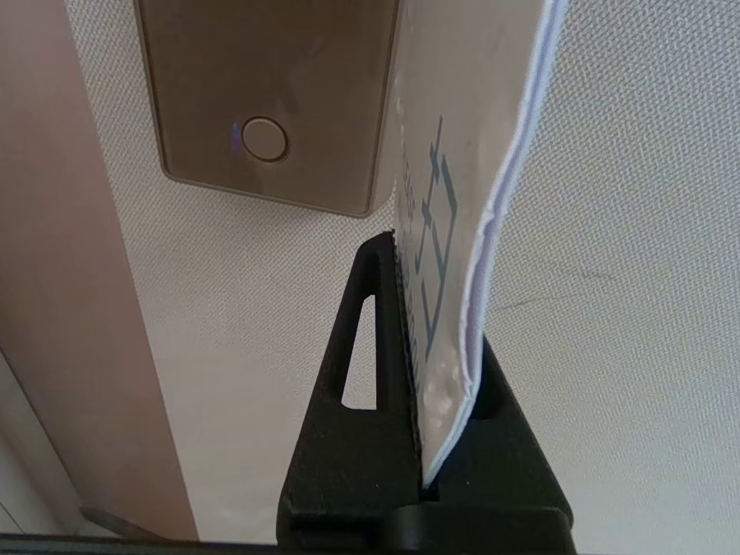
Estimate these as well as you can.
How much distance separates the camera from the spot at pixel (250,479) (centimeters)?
33.9
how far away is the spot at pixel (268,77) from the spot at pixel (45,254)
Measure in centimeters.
40.4
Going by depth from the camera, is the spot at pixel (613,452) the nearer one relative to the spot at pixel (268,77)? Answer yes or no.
No
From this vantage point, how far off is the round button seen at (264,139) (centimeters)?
15.9
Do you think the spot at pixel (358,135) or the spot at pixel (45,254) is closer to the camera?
spot at pixel (358,135)
